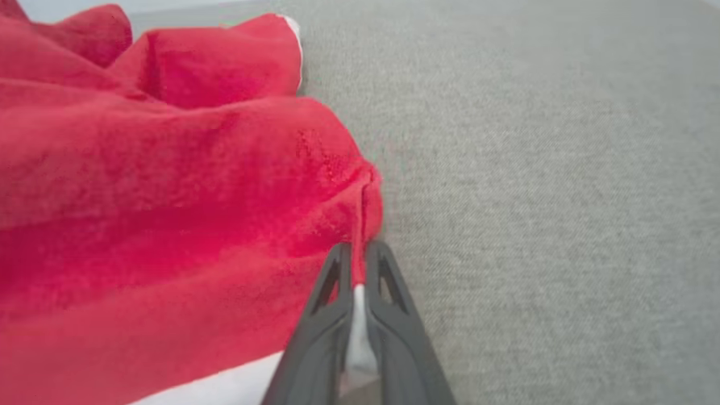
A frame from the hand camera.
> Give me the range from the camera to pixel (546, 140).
about 173 millimeters
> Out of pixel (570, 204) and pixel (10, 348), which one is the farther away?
pixel (570, 204)
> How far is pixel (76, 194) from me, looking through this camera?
about 128 millimeters
